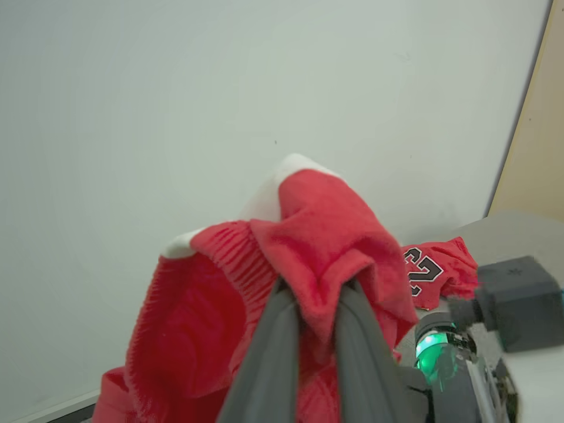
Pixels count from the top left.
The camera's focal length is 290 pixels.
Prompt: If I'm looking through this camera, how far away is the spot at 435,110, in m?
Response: 0.975 metres

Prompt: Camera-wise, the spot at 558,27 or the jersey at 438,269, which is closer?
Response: The jersey at 438,269

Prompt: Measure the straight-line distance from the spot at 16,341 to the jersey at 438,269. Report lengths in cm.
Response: 77.6 centimetres

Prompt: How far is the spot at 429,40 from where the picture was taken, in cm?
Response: 84.8 centimetres

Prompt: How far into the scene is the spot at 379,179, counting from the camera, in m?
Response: 0.934 metres

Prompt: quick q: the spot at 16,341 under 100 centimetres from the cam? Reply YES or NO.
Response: YES

